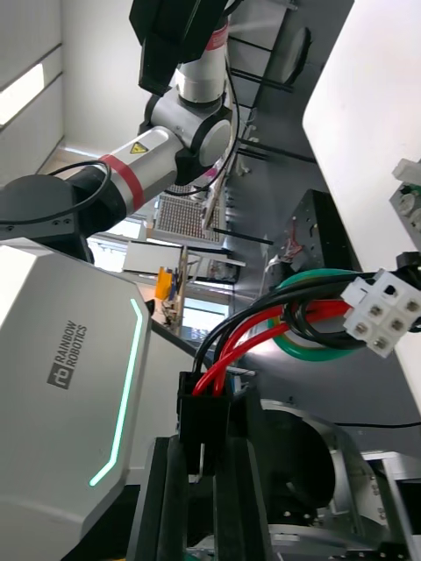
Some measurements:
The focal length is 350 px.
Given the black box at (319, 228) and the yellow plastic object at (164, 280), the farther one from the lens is the yellow plastic object.
